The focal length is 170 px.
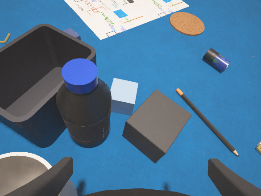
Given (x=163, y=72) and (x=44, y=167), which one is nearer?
(x=44, y=167)

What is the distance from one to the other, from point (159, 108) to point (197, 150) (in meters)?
0.100

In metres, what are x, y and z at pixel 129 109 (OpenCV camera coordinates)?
(-0.002, 0.018, 0.267)

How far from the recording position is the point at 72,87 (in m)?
0.147

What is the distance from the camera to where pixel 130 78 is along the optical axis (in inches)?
12.81

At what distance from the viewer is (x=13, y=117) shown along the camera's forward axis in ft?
0.560

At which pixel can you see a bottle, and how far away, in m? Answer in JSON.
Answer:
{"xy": [85, 103], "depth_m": 0.162}

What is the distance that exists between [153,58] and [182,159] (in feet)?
0.670

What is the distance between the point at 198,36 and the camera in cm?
42.1

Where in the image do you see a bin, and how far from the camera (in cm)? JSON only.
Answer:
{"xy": [33, 80], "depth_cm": 28.2}

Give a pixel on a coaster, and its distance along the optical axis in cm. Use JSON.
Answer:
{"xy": [187, 24], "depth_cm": 43.6}

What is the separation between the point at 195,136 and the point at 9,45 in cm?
29.4

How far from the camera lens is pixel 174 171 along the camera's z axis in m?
0.246

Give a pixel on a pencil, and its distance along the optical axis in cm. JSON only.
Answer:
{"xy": [207, 122], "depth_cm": 28.9}

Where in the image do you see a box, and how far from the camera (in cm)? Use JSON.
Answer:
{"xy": [155, 125], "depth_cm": 22.0}

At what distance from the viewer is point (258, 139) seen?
29.2 centimetres

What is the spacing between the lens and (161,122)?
0.223 meters

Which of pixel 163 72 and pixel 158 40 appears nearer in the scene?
pixel 163 72

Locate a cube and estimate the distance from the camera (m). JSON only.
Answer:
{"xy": [123, 96], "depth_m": 0.256}

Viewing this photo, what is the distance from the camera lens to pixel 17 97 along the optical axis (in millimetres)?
269

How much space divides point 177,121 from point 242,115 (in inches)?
6.54

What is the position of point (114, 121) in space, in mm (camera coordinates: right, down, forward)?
(-25, 37, 276)

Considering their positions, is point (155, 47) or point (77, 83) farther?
point (155, 47)
